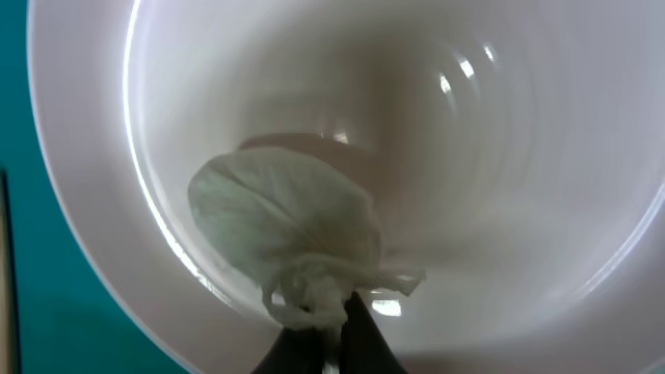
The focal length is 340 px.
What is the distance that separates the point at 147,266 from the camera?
11.1 cm

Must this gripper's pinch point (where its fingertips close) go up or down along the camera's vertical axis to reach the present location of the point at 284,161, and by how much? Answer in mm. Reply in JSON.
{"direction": "up", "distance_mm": 42}

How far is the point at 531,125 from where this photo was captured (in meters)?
0.094

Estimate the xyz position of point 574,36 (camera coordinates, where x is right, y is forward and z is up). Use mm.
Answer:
(63, 86, 38)

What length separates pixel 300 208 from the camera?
102 millimetres

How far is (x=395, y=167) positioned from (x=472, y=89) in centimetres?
3.1

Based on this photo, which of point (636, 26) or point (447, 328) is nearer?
point (636, 26)

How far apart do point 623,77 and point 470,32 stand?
0.040m

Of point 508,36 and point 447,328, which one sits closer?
point 508,36

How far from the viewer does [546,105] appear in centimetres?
9.1

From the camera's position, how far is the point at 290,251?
0.103 m

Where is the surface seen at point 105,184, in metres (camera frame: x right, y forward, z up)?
(-0.071, 0.106, 0.000)

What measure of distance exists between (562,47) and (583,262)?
61 mm

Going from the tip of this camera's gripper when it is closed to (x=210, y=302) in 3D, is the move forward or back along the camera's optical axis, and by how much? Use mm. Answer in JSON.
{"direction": "forward", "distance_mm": 19}

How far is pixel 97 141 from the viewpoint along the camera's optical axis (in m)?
0.103

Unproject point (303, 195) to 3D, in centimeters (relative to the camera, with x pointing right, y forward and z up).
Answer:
(-0.8, 10.2, -0.3)

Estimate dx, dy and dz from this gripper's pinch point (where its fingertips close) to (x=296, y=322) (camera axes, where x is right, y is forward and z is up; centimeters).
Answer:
(-0.7, -2.1, 0.5)

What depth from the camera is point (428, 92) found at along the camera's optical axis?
0.097 m

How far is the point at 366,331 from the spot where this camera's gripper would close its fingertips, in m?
0.028

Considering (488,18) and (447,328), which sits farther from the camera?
(447,328)

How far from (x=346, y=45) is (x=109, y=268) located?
10.1 cm

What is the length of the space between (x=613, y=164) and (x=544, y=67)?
0.033 metres

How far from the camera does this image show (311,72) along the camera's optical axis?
100 millimetres

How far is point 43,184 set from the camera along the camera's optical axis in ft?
0.417

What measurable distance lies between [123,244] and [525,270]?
127mm
